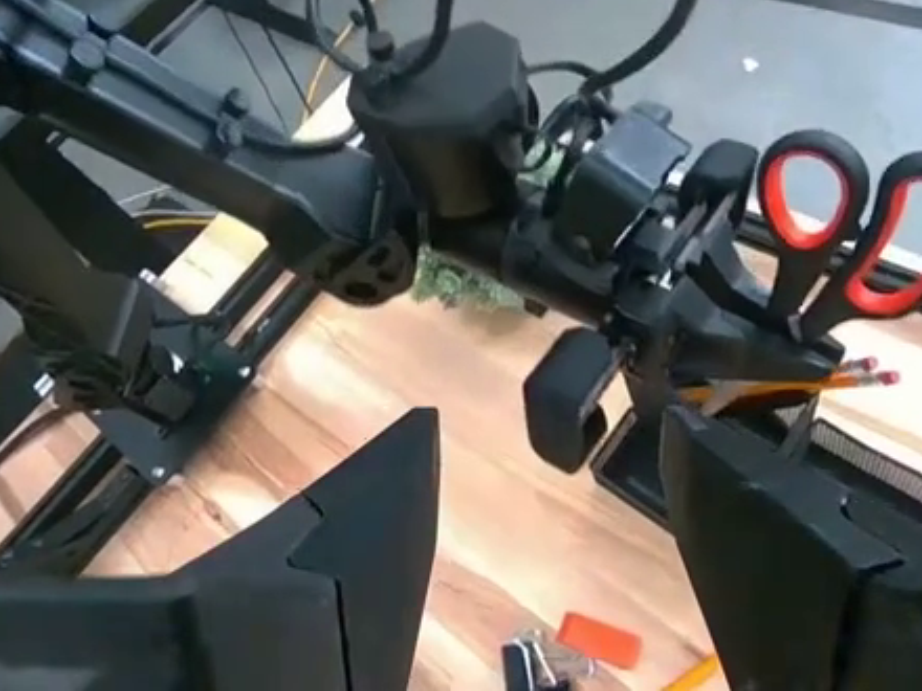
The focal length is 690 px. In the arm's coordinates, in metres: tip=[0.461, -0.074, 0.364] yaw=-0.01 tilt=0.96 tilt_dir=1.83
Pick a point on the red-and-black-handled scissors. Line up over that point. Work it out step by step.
Red-and-black-handled scissors: at (807, 248)
Where the gripper would land: (734, 656)
Offset right in the picture ≈ 0.068 m
Offset up in the picture ≈ 0.138 m
Picture right, in the arm's axes = (cos(yaw), sin(yaw)) = (cos(-0.01), sin(-0.01)) = (1.000, -0.010)
Picture up, in the arm's axes = (-sin(yaw), cos(yaw)) = (0.010, 1.000)
Move = offset right × picture right + offset up × picture up = 0.068 × (1.000, -0.010) + 0.138 × (0.010, 1.000) = (0.069, 0.137) m
New position = tip + move = (0.461, -0.074) + (0.069, 0.137) = (0.530, 0.063) m
Length of the move = √(0.069² + 0.137²) = 0.153 m
Already lined up (within 0.02 m)? 0.153 ≥ 0.02, so no
